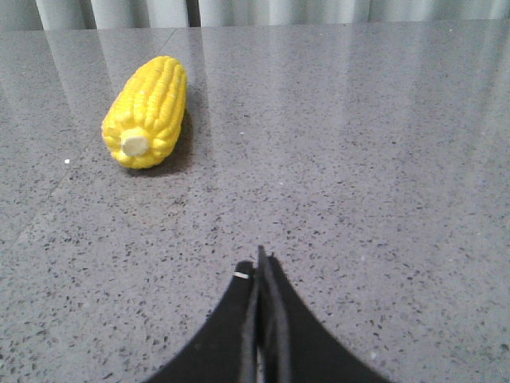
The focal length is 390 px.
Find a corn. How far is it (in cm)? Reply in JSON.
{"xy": [142, 121], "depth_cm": 24.7}
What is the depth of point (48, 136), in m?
0.322
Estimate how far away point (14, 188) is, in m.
0.259
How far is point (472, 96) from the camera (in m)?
0.368
